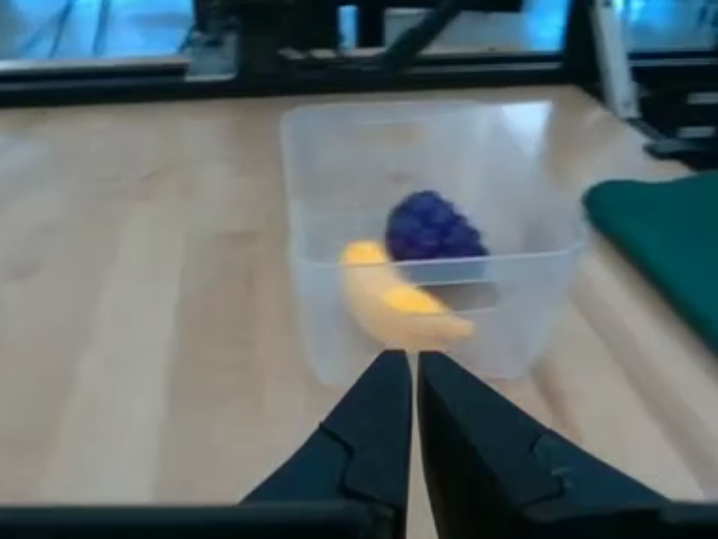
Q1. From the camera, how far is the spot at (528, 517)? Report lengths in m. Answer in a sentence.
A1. The range from the camera to the spot at (528, 517) is 0.057 m.

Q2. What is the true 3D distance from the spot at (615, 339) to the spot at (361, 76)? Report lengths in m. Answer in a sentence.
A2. Measured in 3D, the distance from the spot at (615, 339) to the spot at (361, 76) is 0.445 m.

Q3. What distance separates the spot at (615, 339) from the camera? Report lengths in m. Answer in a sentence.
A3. The distance from the camera to the spot at (615, 339) is 0.340 m.

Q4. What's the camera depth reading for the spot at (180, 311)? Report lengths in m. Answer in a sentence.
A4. By my estimate, the spot at (180, 311) is 0.359 m from the camera.

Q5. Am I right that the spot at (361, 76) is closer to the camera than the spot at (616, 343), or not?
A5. no

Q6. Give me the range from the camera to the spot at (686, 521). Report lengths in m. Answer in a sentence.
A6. Measured from the camera, the spot at (686, 521) is 0.035 m away.

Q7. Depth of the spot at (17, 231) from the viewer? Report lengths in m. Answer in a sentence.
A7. The picture puts the spot at (17, 231) at a depth of 0.431 m.

